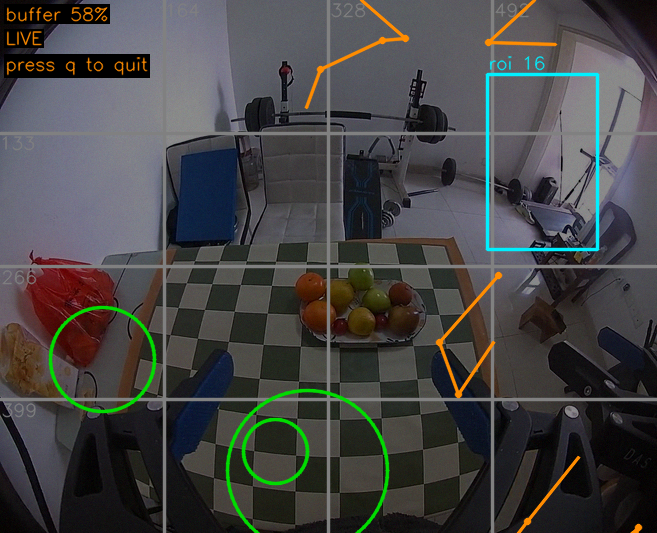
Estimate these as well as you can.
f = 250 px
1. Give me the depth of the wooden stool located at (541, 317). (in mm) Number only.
1153
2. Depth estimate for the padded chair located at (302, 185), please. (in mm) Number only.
1191
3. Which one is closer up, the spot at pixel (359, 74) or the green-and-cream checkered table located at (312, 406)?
green-and-cream checkered table located at (312, 406)
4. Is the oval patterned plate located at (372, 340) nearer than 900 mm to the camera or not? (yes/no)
yes
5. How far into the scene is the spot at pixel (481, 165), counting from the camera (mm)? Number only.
2181
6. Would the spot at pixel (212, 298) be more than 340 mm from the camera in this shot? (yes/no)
yes
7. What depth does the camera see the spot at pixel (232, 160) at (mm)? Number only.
987
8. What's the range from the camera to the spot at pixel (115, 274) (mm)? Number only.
598
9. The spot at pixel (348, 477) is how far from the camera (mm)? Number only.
348
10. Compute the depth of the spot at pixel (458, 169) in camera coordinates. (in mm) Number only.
2262
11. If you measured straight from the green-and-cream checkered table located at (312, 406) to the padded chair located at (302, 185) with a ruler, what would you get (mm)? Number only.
1043
